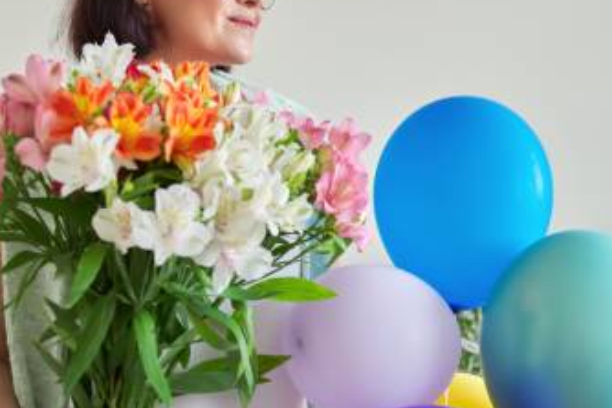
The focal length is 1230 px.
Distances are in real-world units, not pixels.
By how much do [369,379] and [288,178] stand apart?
0.28 meters

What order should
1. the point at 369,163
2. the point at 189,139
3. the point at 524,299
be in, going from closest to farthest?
1. the point at 189,139
2. the point at 524,299
3. the point at 369,163

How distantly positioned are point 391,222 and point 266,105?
36 cm

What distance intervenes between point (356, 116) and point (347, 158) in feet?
7.62

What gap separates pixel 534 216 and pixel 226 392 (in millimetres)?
396

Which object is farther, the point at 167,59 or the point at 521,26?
the point at 521,26

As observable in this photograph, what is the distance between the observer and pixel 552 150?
135 inches

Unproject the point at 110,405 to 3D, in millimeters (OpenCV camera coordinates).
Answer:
(-162, 167, 1028)

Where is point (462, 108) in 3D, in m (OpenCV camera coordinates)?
(0.17, -0.11, 1.36)

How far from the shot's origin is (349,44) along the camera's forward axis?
3399 mm

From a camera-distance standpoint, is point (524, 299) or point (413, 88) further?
point (413, 88)

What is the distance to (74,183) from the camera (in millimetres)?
917

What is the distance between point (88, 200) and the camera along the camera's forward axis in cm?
98

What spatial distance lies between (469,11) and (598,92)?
1.40ft

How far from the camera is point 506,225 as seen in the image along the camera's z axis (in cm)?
132

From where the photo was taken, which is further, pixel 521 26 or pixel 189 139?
pixel 521 26

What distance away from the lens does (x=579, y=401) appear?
3.87 feet

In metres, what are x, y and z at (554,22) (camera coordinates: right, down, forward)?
(0.70, -0.51, 3.44)

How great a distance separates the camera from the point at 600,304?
3.87 ft

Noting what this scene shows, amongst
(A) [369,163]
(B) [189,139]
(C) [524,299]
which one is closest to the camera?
(B) [189,139]

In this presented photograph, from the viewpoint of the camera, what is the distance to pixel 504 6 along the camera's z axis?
3436 millimetres

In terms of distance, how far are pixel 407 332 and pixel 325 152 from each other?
0.82 feet

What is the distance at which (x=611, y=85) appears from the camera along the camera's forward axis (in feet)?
11.3
